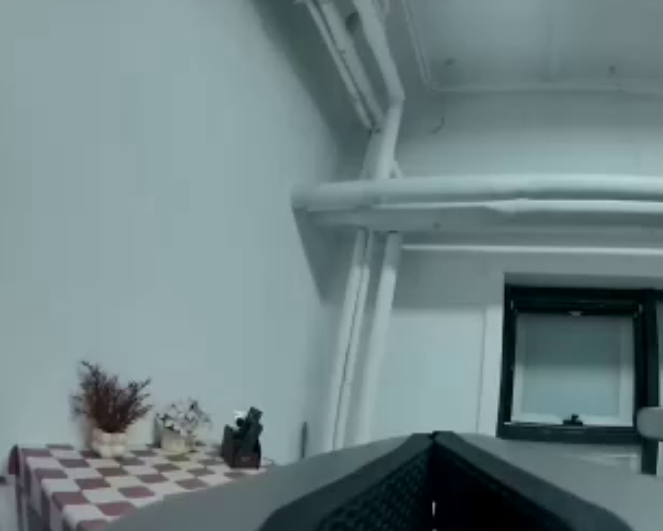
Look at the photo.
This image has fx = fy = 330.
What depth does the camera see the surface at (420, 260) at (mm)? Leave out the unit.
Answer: 1976
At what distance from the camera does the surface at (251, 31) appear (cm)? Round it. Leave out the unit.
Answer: 148
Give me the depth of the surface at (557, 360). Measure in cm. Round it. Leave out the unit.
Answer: 167
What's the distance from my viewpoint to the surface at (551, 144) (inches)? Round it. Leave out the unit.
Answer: 67
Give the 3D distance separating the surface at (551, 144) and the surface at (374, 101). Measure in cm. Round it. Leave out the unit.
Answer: 116
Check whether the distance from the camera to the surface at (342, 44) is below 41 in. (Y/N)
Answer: N
